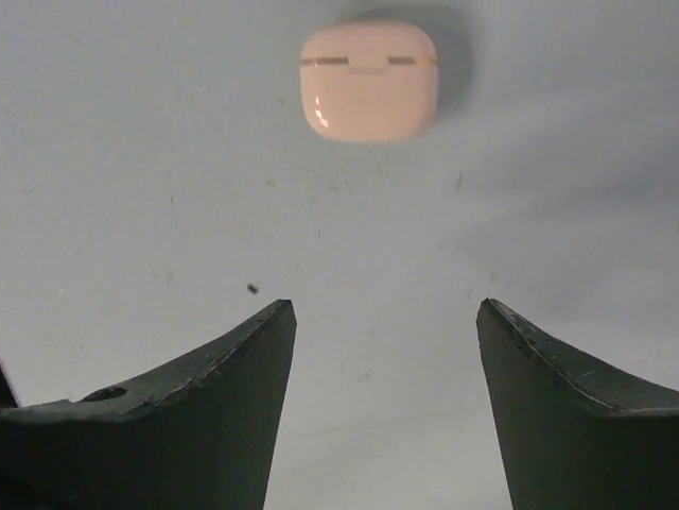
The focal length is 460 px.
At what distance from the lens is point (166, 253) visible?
0.740ft

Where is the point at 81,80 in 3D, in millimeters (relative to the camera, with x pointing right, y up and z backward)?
(-109, 74, -205)

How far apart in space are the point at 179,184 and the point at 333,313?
0.09 meters

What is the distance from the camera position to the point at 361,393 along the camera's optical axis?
0.784ft

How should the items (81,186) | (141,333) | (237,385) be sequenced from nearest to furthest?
(237,385) → (81,186) → (141,333)

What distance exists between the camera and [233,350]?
0.10m

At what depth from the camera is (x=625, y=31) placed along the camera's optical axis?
17.5 cm

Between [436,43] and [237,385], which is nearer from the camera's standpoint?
[237,385]

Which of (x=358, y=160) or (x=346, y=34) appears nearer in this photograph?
(x=346, y=34)

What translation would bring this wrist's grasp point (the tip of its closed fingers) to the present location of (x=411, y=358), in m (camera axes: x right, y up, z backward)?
(0.022, -0.035, -0.081)

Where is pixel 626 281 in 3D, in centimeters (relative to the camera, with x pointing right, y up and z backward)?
(13.9, -1.3, -20.6)

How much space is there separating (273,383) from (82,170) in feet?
0.50

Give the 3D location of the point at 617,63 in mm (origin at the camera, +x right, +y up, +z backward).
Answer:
(117, 80, -179)

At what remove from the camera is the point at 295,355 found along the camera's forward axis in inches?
9.28

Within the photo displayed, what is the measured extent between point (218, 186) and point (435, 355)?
13.3cm

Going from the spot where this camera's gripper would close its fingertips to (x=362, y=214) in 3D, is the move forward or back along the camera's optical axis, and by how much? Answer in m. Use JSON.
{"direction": "forward", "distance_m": 0.061}

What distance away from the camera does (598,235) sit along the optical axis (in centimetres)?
20.1

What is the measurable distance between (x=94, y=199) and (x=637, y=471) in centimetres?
23.0

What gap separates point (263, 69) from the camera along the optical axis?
196 millimetres

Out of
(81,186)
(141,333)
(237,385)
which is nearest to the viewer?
(237,385)

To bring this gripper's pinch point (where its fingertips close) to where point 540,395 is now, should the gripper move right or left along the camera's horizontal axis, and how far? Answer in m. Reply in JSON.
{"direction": "right", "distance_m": 0.025}

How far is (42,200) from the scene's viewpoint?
224 millimetres

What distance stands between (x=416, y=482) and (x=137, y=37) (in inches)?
10.18

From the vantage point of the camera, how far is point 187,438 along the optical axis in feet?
0.24

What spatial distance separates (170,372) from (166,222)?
14.4cm

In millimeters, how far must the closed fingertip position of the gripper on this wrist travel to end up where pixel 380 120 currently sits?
75

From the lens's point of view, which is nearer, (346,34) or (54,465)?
(54,465)
